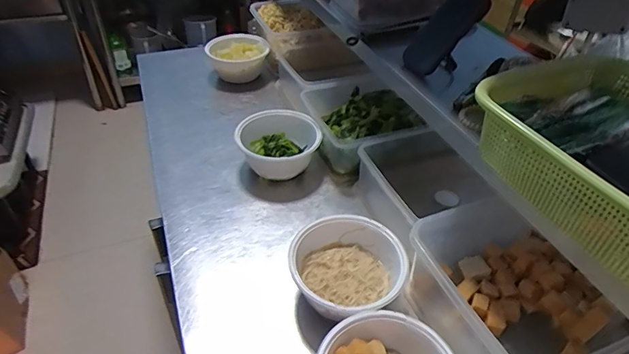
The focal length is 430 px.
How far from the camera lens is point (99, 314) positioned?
147.7 cm

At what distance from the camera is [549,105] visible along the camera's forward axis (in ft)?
1.868

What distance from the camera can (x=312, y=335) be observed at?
662mm

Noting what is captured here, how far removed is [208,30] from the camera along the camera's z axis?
2206 mm

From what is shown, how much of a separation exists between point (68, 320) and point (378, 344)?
1280 millimetres

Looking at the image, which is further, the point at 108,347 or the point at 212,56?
the point at 108,347

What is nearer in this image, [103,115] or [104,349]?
[104,349]

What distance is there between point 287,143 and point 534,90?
19.62 inches

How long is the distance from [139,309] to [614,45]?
6.752ft

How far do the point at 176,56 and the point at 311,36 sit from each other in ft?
1.252

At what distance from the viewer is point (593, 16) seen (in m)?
0.665

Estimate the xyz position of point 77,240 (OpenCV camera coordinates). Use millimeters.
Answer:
(-920, 248, 1669)

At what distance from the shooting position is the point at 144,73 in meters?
1.127

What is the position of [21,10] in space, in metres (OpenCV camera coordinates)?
(-1.208, -0.686, 1.768)

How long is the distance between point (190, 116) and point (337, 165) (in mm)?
413

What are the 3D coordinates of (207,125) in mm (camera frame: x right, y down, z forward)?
(-263, -126, 1053)

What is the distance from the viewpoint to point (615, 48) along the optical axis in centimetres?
168.5

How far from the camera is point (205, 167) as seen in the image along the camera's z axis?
92.7 cm

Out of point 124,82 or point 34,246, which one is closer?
point 34,246

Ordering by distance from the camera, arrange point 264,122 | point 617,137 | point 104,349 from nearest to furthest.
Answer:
point 617,137, point 264,122, point 104,349

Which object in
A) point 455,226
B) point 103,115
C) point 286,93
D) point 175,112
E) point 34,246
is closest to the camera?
point 455,226

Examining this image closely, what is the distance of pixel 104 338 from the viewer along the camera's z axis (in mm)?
1419

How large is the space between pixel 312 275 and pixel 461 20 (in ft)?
1.570
